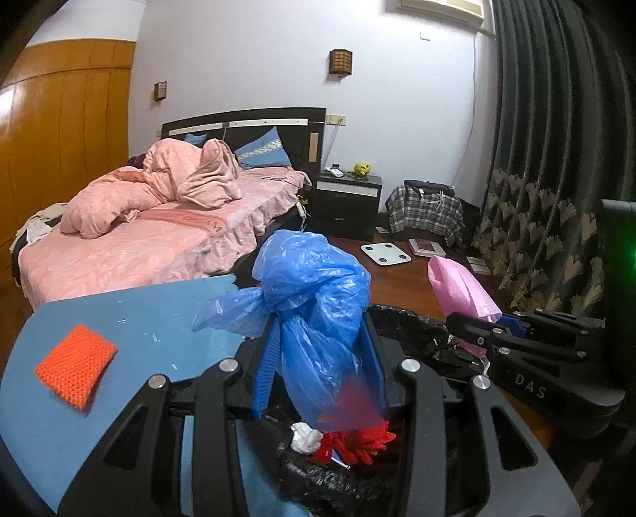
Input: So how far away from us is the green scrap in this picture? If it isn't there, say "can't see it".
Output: can't see it
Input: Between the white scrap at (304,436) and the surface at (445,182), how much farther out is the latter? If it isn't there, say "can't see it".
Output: 1.562 meters
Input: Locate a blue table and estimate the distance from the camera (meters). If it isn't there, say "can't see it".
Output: (151,318), 0.348 meters
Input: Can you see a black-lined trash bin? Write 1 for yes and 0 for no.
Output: 1
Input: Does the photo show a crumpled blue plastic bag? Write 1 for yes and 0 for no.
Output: 1
